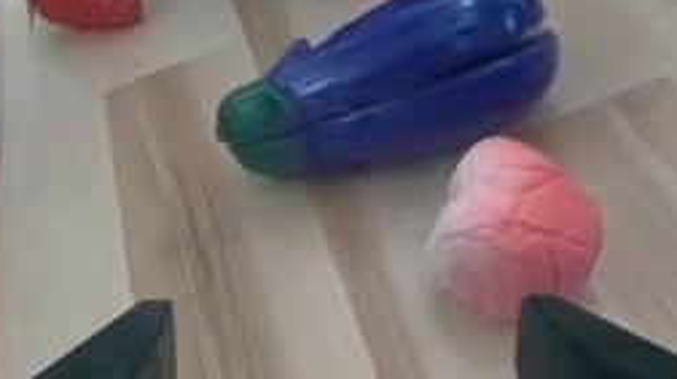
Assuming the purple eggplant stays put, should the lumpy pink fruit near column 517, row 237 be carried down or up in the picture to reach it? Up.
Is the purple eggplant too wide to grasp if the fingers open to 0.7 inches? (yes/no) Yes.
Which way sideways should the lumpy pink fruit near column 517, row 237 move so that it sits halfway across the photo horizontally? Left.
